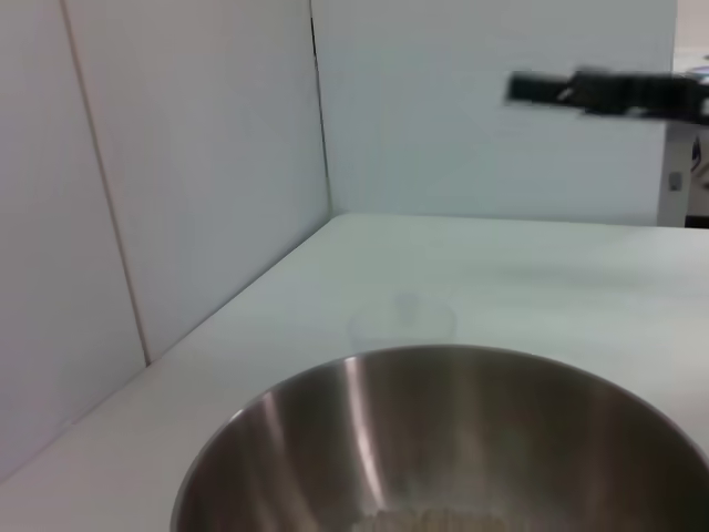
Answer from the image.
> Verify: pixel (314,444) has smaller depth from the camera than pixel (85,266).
yes
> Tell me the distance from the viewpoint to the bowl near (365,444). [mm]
about 382 mm
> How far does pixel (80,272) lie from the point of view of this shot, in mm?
about 490 mm
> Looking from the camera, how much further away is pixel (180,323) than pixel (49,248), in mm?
about 140 mm
